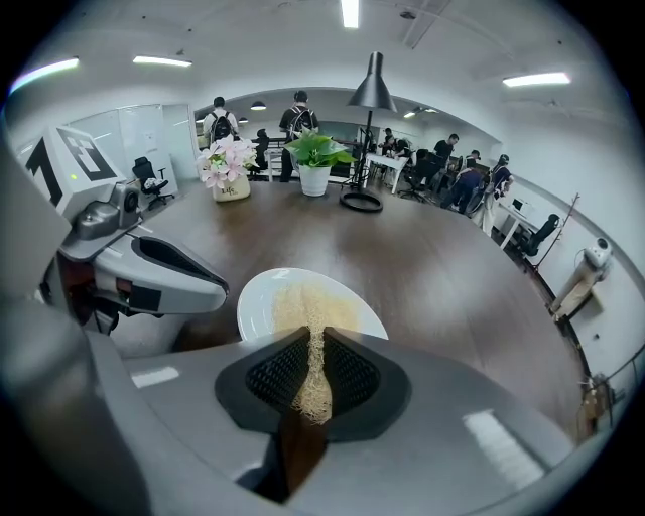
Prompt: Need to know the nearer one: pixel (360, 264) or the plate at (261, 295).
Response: The plate at (261, 295)

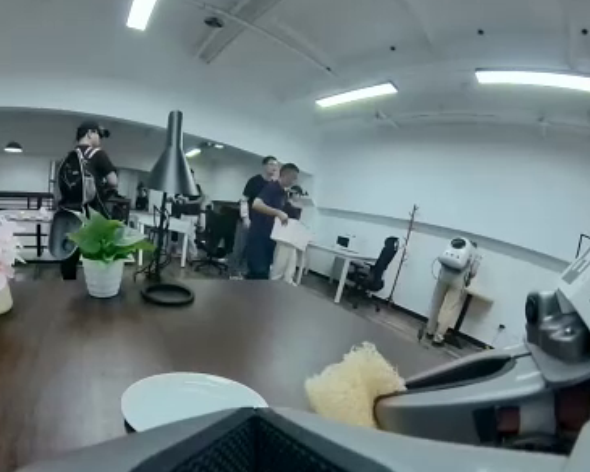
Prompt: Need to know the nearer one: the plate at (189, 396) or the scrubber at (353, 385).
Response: The scrubber

